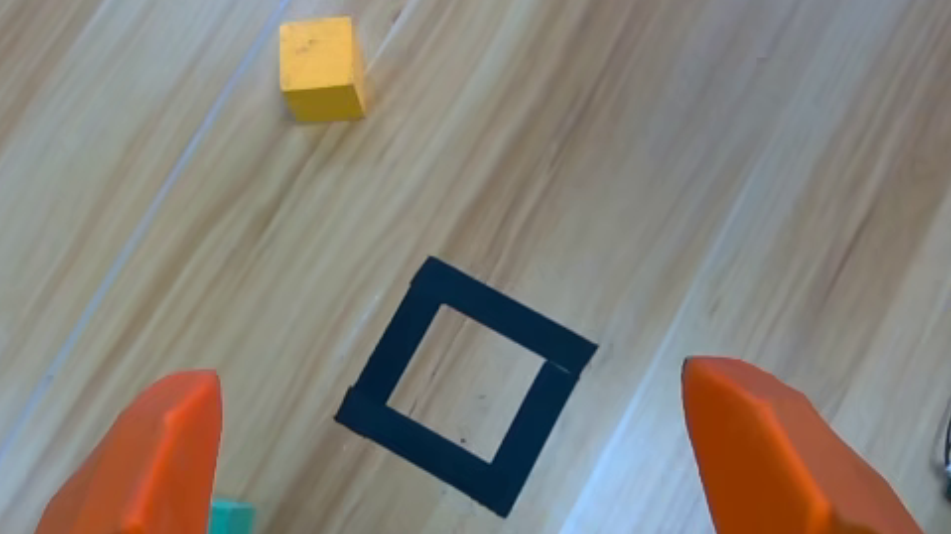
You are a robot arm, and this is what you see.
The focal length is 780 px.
[request] How wide must the gripper open to fit around the black tape square at pixel (388, 346), in cm? No need to be exact. Spell it out.
[reply] ten centimetres
[request] Can you estimate how wide the yellow cube at pixel (320, 70) actually is, in cm? No need to be exact. Spell it out.
[reply] four centimetres
[request] How far off is the yellow cube at pixel (320, 70) from whoever took this picture, in cm? No need to be exact. Spell it out.
[reply] forty-one centimetres
